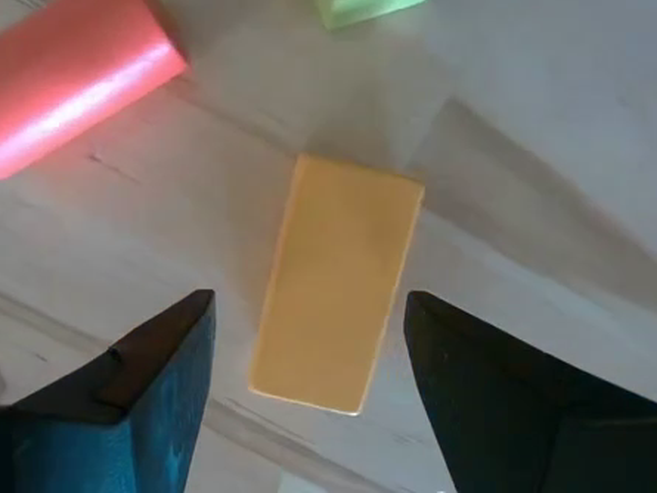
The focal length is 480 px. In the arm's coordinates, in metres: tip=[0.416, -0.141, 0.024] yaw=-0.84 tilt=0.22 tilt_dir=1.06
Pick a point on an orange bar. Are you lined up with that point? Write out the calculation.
Orange bar: at (334, 282)
Going straight down, the gripper lands at: (318, 306)
Gap right in the picture: about 0.004 m
Gap up in the picture: about 0.006 m
Picture right, in the arm's axes = (cos(yaw), sin(yaw)) = (cos(-0.84), sin(-0.84)) = (0.667, -0.745)
Picture up, in the arm's axes = (-sin(yaw), cos(yaw)) = (0.745, 0.667)
Move = gap right * picture right + gap up * picture up = 0.004 * (0.667, -0.745) + 0.006 * (0.745, 0.667) = (0.007, 0.001) m
New position = tip + move = (0.416, -0.141) + (0.007, 0.001) = (0.423, -0.140) m
Length of the move = sqrt(0.007^2 + 0.001^2) = 0.007 m
Lined up (within 0.02 m)? 0.007 < 0.02, so yes
